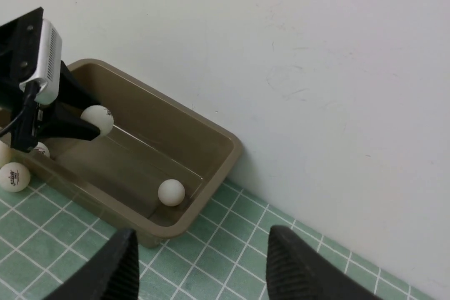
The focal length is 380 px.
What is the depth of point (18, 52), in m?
0.358
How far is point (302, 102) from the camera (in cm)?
50.7
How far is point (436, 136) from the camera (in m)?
0.449
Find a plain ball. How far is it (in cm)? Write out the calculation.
Position in the image: (171, 191)
Edge pixels: (171, 179), (171, 206)
Apparent size = 206 − 179 = 27 px
Actual size ≈ 4.0 cm
Depth = focal length × actual size ÷ apparent size = 380 × 4.0 ÷ 27 = 56.3 cm
